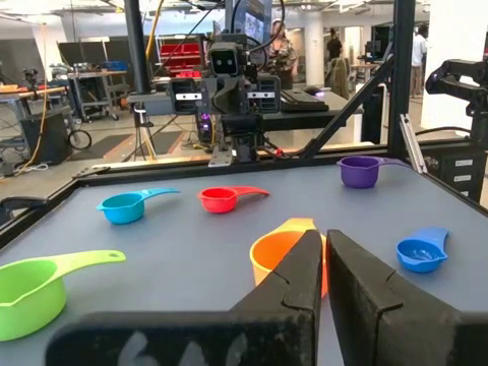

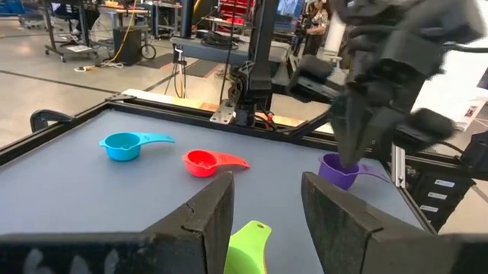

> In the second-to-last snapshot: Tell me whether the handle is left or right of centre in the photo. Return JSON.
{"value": "left"}
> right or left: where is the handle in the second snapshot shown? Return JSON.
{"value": "right"}
